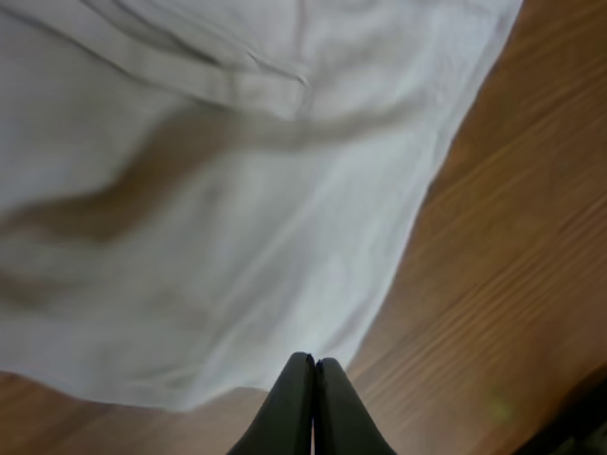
Input: How far apart, point to point, are the surface at 118,92 and the surface at 286,39, in centimeters? Answer in JSON.
Output: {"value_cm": 7.7}
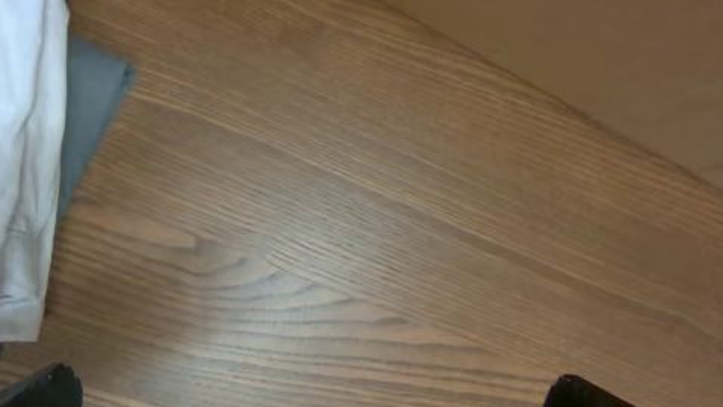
Input: How far apart, point to point, are the surface at 421,68 and the surface at 280,191, in centimeters? Answer in JSON.
Output: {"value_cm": 17.5}
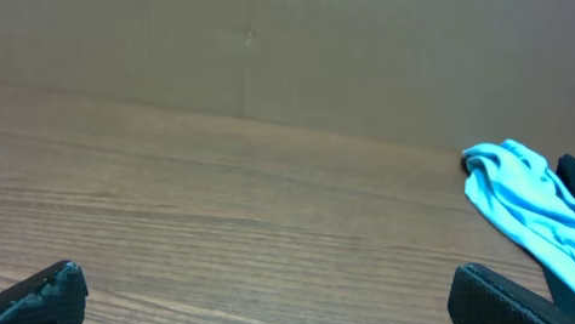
Input: How far apart, point to point, are the surface at 0,35 and the surface at 274,132, in centimeters? Answer in JSON.
Output: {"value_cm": 47.4}
